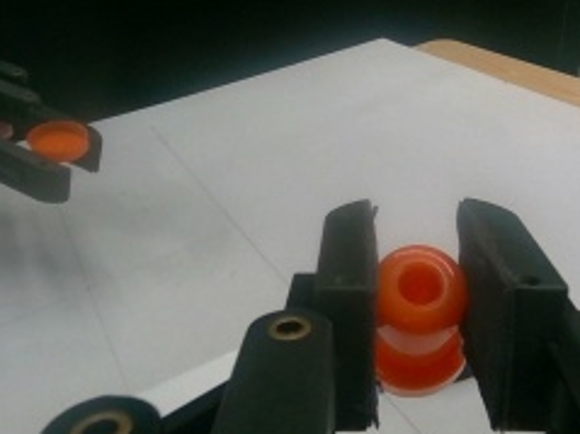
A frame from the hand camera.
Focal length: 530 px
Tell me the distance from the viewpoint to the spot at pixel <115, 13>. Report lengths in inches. Looks like 25.9 inches.
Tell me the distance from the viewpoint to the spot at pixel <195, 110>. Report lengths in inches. Looks like 20.2 inches.
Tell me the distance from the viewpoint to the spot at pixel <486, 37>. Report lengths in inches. Looks like 42.6 inches.
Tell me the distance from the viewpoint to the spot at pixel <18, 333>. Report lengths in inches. Looks like 11.9 inches.
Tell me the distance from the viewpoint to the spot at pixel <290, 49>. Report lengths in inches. Looks like 31.4 inches.
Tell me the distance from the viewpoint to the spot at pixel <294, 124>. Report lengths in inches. Looks like 18.1 inches.
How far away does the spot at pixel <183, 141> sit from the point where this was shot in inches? Approximately 18.2 inches.
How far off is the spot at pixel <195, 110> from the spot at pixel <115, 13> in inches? My estimate is 9.2 inches.
